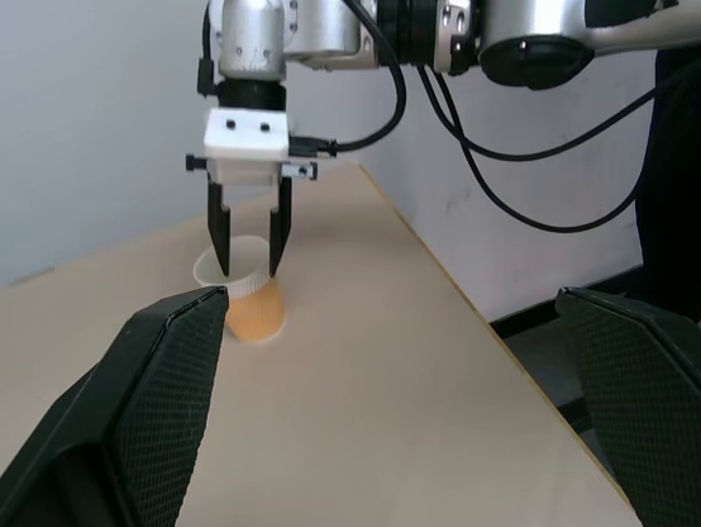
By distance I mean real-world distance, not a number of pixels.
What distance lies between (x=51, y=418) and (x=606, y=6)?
0.339 meters

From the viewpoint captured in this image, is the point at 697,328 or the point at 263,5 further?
the point at 263,5

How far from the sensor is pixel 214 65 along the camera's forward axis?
33.2cm

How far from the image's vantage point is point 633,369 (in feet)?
0.260

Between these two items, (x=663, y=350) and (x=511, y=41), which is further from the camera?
(x=511, y=41)

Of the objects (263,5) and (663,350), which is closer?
(663,350)

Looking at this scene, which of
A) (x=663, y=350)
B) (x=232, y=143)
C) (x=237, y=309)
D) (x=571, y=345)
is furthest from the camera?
(x=237, y=309)

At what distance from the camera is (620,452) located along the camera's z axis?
83 mm

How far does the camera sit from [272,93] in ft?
1.093

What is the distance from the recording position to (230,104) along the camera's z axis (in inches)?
13.10

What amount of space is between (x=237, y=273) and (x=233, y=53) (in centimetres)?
19.8

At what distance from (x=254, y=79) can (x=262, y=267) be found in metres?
0.160

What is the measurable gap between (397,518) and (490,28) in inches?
12.34

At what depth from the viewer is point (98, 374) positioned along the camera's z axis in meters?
0.066

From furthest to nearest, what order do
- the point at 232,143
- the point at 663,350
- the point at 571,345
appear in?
the point at 232,143 → the point at 571,345 → the point at 663,350

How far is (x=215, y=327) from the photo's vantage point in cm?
9.6

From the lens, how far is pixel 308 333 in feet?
1.497

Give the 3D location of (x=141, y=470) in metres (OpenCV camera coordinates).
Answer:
(-0.028, 0.027, 0.064)

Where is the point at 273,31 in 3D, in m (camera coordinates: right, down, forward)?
(-0.049, -0.149, 0.318)

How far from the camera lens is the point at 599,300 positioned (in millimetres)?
91

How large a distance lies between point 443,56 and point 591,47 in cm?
9.1

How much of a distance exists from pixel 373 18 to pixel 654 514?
1.078ft

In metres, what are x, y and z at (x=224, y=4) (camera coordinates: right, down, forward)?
(-0.080, -0.164, 0.312)
